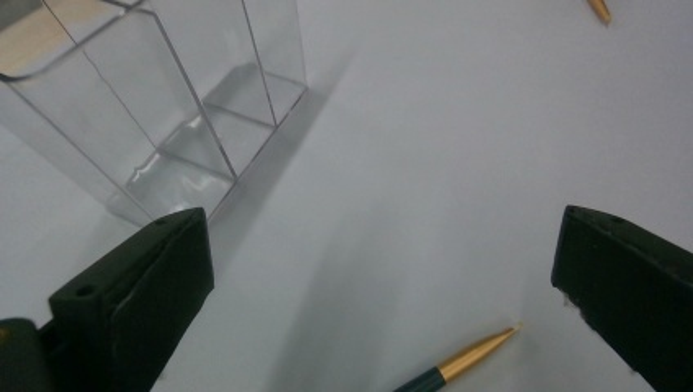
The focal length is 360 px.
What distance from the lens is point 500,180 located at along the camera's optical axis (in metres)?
0.190

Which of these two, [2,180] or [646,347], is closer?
[646,347]

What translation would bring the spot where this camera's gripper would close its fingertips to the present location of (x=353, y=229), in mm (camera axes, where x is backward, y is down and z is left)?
(-63, 9, 6)

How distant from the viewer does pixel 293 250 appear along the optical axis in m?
0.171

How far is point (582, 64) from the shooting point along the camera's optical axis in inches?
9.38

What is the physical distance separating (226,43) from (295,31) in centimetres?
5.7

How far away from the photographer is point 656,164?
7.63 inches

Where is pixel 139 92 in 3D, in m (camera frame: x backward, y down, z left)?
(-0.115, -0.034, 0.068)

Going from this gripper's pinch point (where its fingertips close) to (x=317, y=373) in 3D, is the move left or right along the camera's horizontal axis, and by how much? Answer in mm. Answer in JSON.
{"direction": "left", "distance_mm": 21}

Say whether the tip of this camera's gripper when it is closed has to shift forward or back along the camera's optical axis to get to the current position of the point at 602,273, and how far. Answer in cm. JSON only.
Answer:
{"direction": "back", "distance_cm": 4.0}

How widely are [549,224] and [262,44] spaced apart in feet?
0.543

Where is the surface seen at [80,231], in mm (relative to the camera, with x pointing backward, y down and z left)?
(-179, 18, 135)

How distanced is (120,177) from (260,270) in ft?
0.234

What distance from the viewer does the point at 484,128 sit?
21.0cm

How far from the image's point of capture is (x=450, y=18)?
0.881 ft

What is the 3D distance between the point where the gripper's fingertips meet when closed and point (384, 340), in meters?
0.064

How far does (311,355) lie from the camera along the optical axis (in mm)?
146

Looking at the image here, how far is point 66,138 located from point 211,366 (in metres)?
0.100

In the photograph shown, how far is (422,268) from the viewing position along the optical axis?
16.5 centimetres

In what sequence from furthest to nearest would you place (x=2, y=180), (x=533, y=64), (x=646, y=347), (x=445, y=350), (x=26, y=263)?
1. (x=533, y=64)
2. (x=2, y=180)
3. (x=26, y=263)
4. (x=445, y=350)
5. (x=646, y=347)

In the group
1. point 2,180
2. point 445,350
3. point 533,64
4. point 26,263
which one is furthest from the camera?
point 533,64

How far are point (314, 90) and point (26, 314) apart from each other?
18.7 centimetres

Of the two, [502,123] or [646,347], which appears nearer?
[646,347]

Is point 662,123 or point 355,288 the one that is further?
point 662,123

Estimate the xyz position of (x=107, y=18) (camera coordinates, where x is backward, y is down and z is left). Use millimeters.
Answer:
(-121, -61, 82)

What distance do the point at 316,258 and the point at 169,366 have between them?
0.075 m

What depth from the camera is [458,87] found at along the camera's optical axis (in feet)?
0.751
